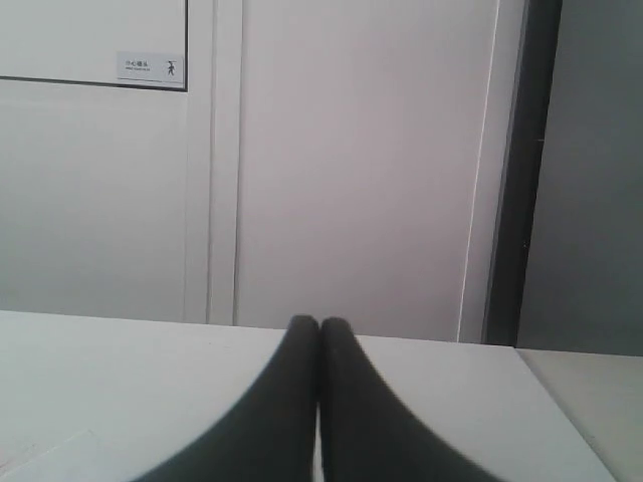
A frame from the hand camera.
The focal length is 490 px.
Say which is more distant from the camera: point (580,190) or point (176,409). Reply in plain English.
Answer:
Point (580,190) is further.
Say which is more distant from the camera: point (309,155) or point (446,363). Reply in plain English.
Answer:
Point (309,155) is further.
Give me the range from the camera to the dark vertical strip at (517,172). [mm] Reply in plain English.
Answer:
Somewhere near 877 millimeters.
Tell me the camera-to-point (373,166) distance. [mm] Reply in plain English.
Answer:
Depth: 918 millimeters.
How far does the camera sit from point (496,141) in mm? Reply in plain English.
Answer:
Around 889 millimeters.
